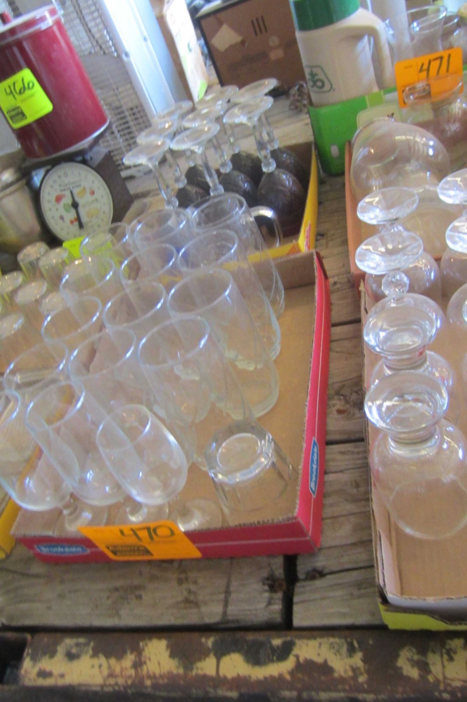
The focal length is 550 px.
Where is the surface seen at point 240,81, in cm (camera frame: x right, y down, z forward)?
(2, -76, 154)

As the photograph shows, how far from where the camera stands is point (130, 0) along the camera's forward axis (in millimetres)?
1373

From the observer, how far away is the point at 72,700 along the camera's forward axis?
57 cm

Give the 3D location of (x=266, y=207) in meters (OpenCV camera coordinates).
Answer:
(0.06, -0.25, 0.98)

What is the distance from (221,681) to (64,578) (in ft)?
0.81

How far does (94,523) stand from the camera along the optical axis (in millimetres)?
677

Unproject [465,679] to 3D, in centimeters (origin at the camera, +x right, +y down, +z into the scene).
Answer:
(19, 27, 45)

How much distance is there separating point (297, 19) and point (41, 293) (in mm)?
691

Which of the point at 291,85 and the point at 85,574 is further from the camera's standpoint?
the point at 291,85

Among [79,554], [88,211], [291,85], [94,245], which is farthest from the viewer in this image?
[291,85]

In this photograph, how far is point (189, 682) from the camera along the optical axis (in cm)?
53

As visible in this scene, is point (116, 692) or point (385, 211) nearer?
point (116, 692)

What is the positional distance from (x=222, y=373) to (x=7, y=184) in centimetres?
81

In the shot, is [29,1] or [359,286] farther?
[29,1]

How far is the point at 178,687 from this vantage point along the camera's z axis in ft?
1.74

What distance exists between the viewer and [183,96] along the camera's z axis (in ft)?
5.42

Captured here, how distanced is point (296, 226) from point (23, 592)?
737 millimetres

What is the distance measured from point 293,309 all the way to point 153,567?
447 mm

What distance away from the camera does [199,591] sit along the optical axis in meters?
0.60

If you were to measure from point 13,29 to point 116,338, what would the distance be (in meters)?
0.78

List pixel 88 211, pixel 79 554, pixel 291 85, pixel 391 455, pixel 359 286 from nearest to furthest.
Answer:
pixel 391 455 → pixel 79 554 → pixel 359 286 → pixel 88 211 → pixel 291 85

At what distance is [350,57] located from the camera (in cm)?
103

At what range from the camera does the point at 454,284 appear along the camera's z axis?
29.4 inches
